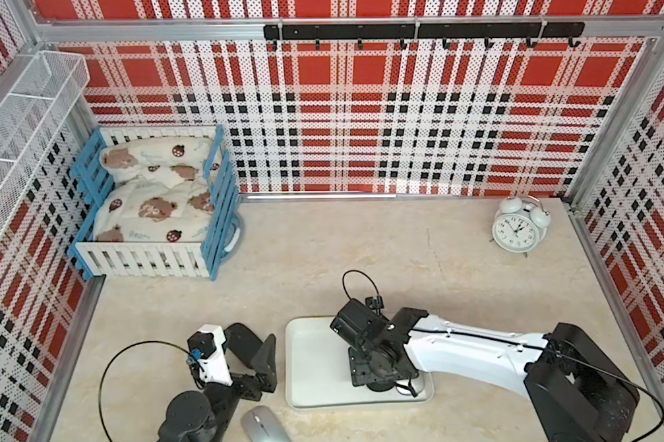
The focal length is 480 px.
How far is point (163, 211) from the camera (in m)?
1.081
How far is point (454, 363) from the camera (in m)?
0.592
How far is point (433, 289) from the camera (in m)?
1.063
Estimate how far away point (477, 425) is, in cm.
87.2
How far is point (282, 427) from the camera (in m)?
0.868
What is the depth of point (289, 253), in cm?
111.7
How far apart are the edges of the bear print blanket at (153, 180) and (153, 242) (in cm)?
17.8
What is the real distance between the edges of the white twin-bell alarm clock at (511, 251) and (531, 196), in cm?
13.3
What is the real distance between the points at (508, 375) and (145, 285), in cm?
82.3
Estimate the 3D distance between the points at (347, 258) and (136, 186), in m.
0.528
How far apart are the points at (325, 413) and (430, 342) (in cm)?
35.8
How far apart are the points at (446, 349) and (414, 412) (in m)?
0.347
